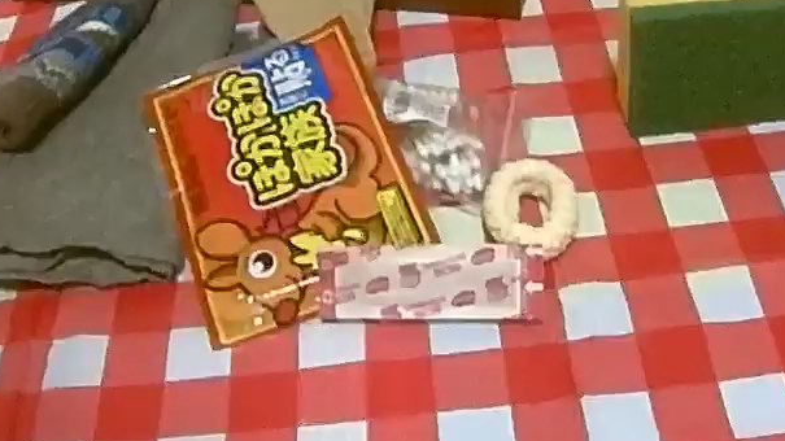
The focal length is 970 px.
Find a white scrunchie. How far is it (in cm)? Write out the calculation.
Location: (532, 178)
Edge pixels: (485, 188), (576, 219)
Size in pixels = sqrt((576 - 485)**2 + (219 - 188)**2) = 96 px
Physical size ~ 4.1 cm
Distance from the camera = focal length * physical size / size in pixels = 970 * 4.1 / 96 = 41.4 cm
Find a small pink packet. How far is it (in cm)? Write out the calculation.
Location: (366, 283)
Edge pixels: (321, 282), (545, 282)
Size in pixels = 545 - 321 = 224 px
Physical size ~ 9.1 cm
Distance from the camera = focal length * physical size / size in pixels = 970 * 9.1 / 224 = 39.4 cm
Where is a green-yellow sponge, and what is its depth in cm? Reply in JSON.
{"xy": [733, 48], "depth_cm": 41.5}
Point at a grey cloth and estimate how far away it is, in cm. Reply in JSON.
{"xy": [78, 206], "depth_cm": 43.5}
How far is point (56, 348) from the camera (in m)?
0.42
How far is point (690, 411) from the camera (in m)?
0.35
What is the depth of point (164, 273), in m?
0.43
